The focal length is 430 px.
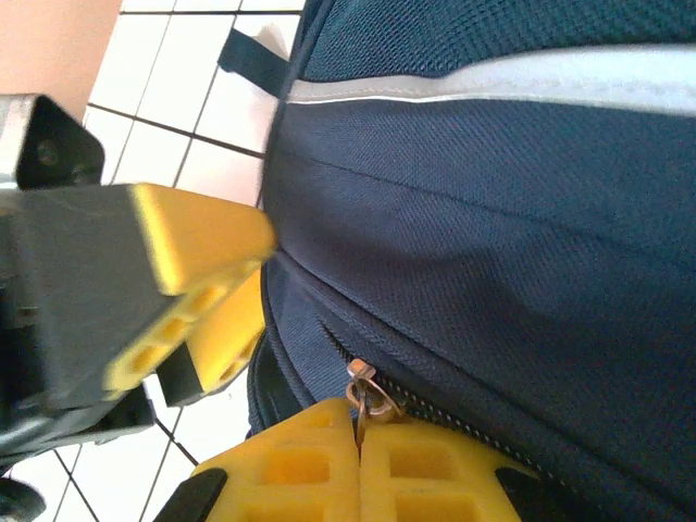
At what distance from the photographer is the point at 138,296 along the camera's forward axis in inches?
4.16

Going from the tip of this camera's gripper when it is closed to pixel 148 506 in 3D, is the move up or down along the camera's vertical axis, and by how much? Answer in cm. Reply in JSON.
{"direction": "down", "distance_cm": 13.2}

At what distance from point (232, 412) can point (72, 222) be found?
18.4 cm

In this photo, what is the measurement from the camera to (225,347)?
174mm

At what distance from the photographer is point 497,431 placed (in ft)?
0.244

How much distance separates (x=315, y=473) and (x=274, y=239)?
77mm

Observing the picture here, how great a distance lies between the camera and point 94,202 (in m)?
0.112

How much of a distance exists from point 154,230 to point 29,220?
0.033 meters

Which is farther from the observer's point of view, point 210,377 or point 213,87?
point 213,87

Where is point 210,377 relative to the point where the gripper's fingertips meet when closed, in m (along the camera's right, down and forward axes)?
(-0.057, 0.011, 0.080)

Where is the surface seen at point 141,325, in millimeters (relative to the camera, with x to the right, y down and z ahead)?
(-50, 15, 104)

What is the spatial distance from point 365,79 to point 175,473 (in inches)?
10.92

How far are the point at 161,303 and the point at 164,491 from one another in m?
0.245

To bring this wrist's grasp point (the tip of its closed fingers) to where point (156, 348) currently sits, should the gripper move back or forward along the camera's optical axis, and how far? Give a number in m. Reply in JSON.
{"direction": "forward", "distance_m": 0.022}

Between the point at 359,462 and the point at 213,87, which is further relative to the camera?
the point at 213,87

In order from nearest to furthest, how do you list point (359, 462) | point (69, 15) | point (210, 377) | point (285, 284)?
point (359, 462), point (285, 284), point (210, 377), point (69, 15)

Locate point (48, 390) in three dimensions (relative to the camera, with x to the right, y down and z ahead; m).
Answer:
(-0.077, 0.032, 0.110)

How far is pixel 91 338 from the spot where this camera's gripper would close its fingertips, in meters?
0.067

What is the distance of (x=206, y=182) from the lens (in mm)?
317

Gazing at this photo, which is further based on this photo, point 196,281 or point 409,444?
point 196,281

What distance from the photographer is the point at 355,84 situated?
132 mm

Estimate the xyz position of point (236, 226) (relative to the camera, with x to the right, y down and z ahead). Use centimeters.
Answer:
(-3.2, -1.1, 12.5)

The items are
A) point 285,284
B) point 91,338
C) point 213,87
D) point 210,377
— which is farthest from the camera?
point 213,87

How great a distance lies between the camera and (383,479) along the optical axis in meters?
0.060

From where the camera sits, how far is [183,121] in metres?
0.346

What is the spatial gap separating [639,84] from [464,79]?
38 millimetres

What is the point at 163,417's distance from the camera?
30.1 centimetres
